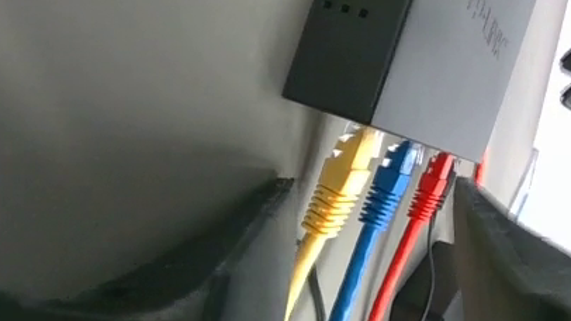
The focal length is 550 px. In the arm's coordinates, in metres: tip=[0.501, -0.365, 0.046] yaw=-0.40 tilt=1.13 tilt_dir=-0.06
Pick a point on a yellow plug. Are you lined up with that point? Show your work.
Yellow plug: at (341, 182)
Going straight down, the gripper lands at: (289, 164)
Error right in the picture ≈ 0.007 m
Error up in the picture ≈ -0.007 m
Picture right, in the arm's axes = (cos(yaw), sin(yaw)) = (cos(-0.40), sin(-0.40)) = (0.921, -0.389)
Picture up, in the arm's axes = (-sin(yaw), cos(yaw)) = (0.389, 0.921)
Move = error right × picture right + error up × picture up = 0.007 × (0.921, -0.389) + (-0.007) × (0.389, 0.921) = (0.004, -0.009) m
Target = tip + move = (0.501, -0.365) + (0.004, -0.009) = (0.505, -0.374) m
Distance to move = √(0.004² + (-0.009)²) = 0.010 m
Lined up (within 0.02 m)? 0.010 < 0.02, so yes
